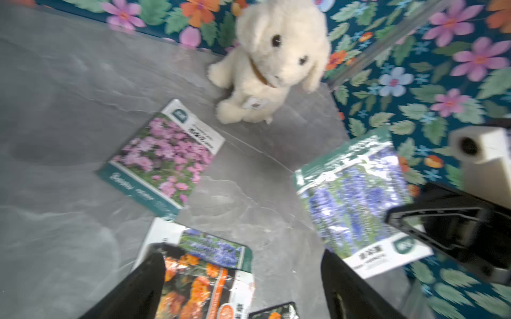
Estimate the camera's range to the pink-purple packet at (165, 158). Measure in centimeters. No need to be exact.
Around 28cm
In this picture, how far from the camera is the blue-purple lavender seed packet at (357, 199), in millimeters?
Around 204mm
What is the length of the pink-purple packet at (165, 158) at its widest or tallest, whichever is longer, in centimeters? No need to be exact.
Around 17cm
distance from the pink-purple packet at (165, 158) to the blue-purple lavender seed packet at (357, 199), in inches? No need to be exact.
Around 11in
